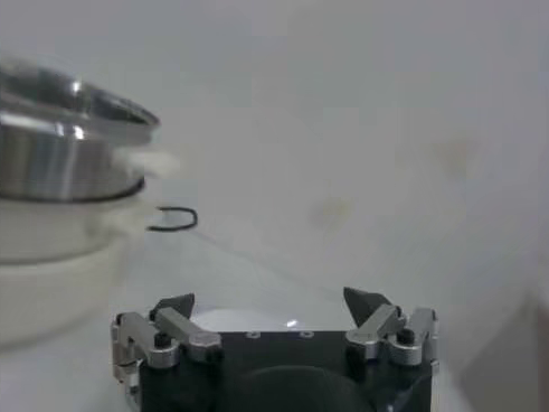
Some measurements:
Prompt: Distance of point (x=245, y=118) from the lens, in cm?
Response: 65.6

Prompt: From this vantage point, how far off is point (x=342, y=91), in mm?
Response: 617

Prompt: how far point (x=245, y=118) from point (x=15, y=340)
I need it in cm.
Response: 48.3

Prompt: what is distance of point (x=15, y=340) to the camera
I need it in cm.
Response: 28.8

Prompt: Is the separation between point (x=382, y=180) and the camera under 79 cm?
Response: Yep.

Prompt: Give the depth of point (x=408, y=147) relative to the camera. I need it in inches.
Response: 23.9

